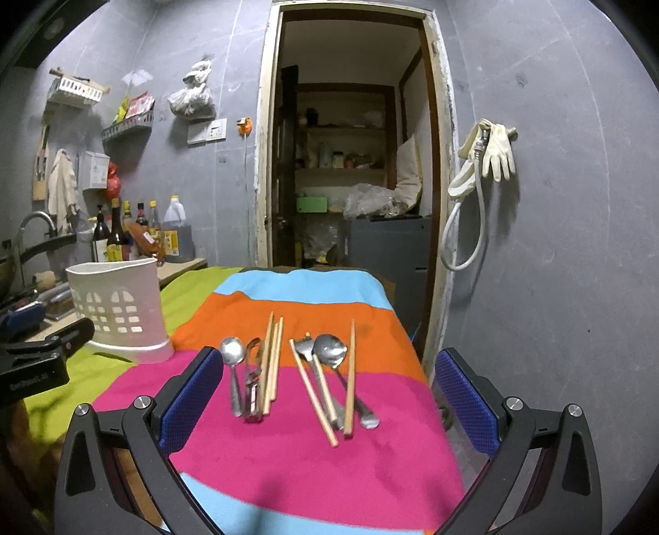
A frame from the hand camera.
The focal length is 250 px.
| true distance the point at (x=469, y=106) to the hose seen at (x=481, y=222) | 50.5 cm. |
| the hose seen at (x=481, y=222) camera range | 74.4 cm. |
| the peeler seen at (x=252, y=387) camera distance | 23.7 cm. |
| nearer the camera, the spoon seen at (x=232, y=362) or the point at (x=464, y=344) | The spoon seen at (x=232, y=362). |
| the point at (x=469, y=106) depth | 73.9 cm. |
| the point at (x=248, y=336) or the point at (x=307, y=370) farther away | The point at (x=248, y=336). |
